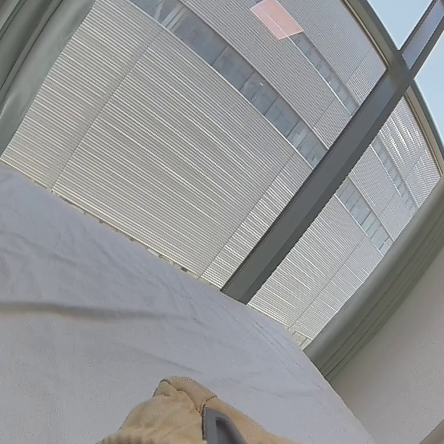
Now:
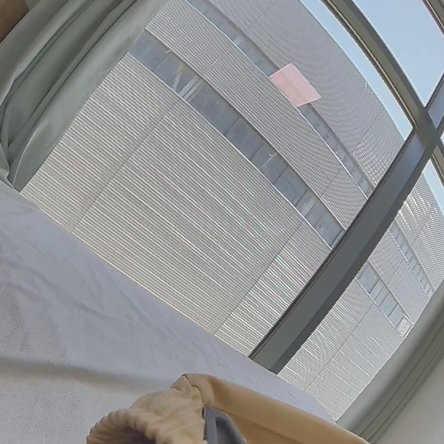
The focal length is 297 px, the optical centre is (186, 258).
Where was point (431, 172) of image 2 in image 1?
[406, 109]
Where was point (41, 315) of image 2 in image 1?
[23, 269]
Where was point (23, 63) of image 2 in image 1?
out of view
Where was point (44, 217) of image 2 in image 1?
[23, 180]
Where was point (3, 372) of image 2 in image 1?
out of view
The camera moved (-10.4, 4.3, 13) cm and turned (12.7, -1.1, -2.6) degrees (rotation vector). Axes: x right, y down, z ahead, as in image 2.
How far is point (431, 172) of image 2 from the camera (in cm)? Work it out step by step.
Same point in image 1: (406, 109)
Lens distortion: too large to triangulate
Depth: about 146.6 cm
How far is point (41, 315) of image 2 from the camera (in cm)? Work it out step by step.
Same point in image 1: (23, 269)
Lens distortion: too large to triangulate
Depth: about 39.8 cm
